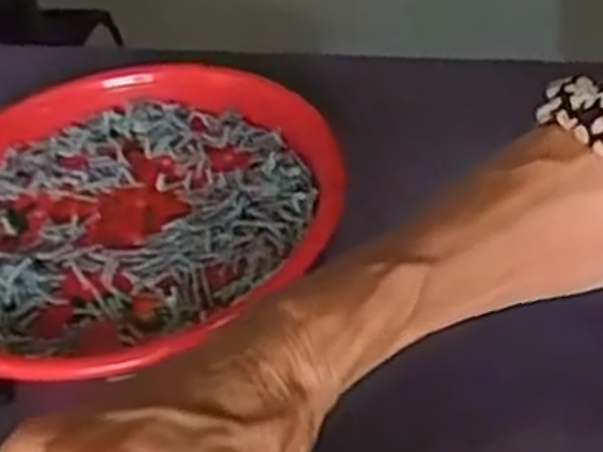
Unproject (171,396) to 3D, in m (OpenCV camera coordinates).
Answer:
(-0.033, 0.044, 0.256)

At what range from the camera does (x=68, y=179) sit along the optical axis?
0.583 meters

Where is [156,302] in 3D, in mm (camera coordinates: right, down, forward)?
(-73, 38, 504)

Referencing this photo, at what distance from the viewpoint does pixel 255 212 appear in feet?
1.756

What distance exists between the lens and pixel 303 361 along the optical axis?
0.894ft

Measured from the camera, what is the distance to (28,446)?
24.5 centimetres

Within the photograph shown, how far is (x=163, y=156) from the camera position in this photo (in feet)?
1.932

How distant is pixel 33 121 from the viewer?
0.608 metres

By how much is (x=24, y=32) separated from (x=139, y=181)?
446 millimetres

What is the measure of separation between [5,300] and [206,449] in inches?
11.30

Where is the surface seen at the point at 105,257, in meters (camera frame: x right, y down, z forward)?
(-0.104, 0.016, 0.528)

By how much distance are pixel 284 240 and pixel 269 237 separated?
0.40 inches

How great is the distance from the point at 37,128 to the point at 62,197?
0.210 feet

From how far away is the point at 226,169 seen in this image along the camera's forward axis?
575mm

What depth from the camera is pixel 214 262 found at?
515 mm

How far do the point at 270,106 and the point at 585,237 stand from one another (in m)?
0.289

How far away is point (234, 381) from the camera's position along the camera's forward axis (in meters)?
0.263

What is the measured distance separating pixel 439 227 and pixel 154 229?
0.859 ft
